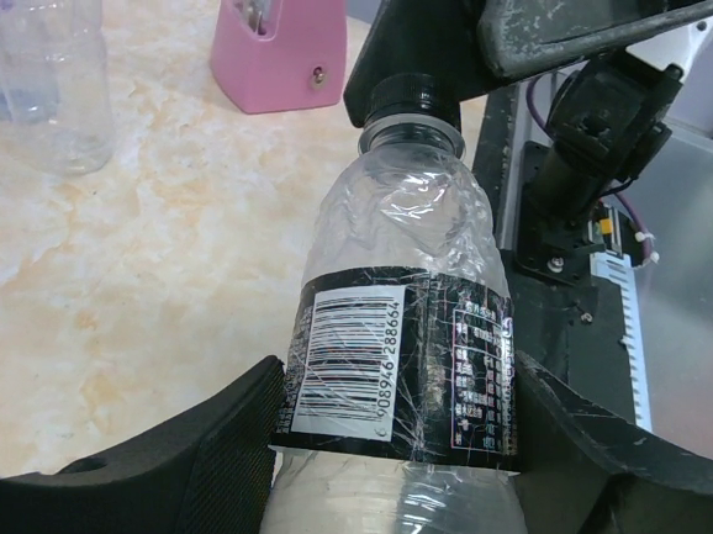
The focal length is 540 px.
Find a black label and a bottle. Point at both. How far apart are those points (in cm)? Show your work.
Black label: at (400, 369), depth: about 10.8 cm
Bottle: at (43, 31), depth: about 31.6 cm
Gap in the image plane: about 27.4 cm
Depth gap = 31.6 - 10.8 = 20.8 cm
Straight-line distance = sqrt(gap in the image plane^2 + depth gap^2) = sqrt(27.4^2 + 20.8^2) = 34.4 cm
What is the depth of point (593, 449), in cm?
8.6
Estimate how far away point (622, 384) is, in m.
0.40
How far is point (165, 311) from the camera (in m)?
0.33
